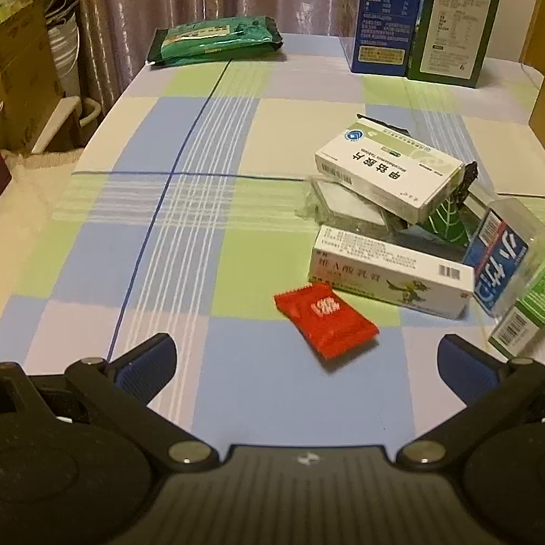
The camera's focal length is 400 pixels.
For the red sachet seen at column 325, row 319 and the green wipes pack to be equally far from the camera by moving only the red sachet seen at column 325, row 319, should the red sachet seen at column 325, row 319 go away from the camera or toward the camera?
(A) away from the camera
(B) toward the camera

A

If the green box seen at column 542, row 297 is the target, which direction of camera turn would worsen the aim, right or left?
(A) left
(B) right

A

Tapping the red sachet seen at column 325, row 319 on its left side as the camera sees it: will that move the red sachet seen at column 325, row 319 away from the green wipes pack?
(A) yes
(B) no

A

Which statement about distance from the camera is false: the green wipes pack is nearer or the red sachet seen at column 325, row 319 is nearer?
(A) the green wipes pack is nearer
(B) the red sachet is nearer

A

